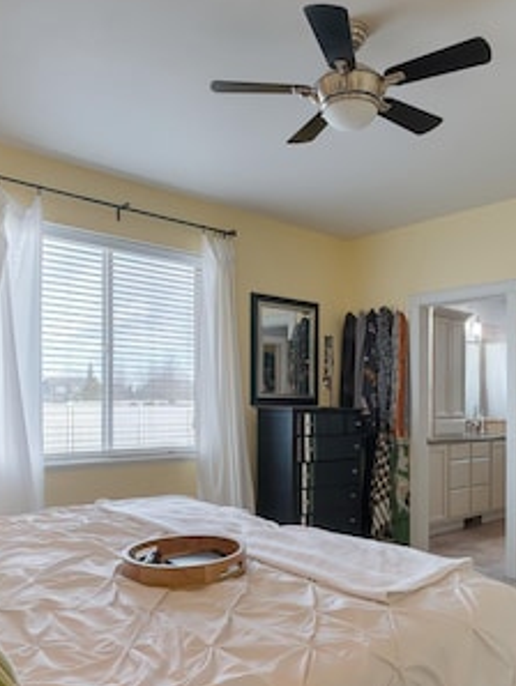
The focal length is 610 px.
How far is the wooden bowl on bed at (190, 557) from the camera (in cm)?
187.7
